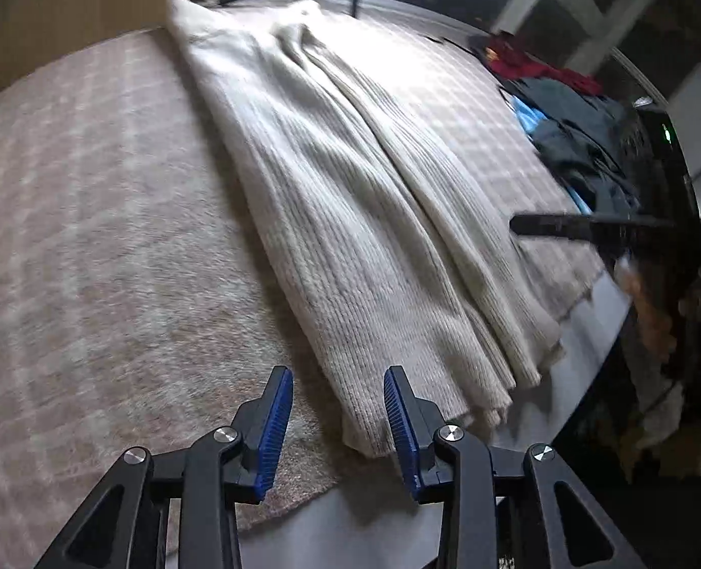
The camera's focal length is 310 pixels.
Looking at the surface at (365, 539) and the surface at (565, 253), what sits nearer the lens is the surface at (365, 539).
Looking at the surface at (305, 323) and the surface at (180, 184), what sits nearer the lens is the surface at (305, 323).
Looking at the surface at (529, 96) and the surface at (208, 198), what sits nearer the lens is the surface at (208, 198).
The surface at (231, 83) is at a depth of 204 millimetres.
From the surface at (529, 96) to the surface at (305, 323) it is 611 millimetres.
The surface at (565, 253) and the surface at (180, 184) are 361 millimetres apart.
